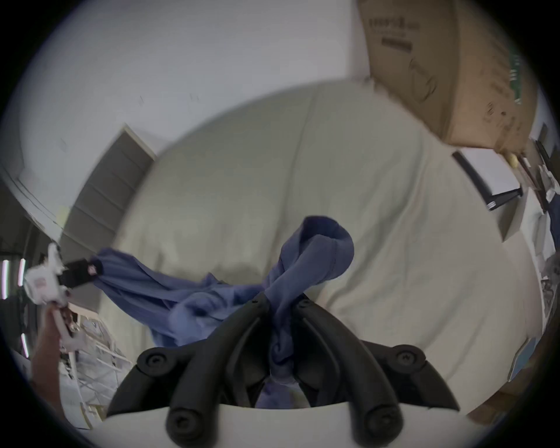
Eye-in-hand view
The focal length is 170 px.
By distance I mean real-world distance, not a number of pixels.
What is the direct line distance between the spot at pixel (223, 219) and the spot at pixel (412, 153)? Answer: 44.4 cm
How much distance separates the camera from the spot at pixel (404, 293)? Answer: 17.4 cm
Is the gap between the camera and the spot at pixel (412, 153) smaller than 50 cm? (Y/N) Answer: Y
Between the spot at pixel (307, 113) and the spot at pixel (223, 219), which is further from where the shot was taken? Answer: the spot at pixel (307, 113)
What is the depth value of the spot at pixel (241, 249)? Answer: 29.7 cm
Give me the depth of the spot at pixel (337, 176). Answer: 29.7 cm
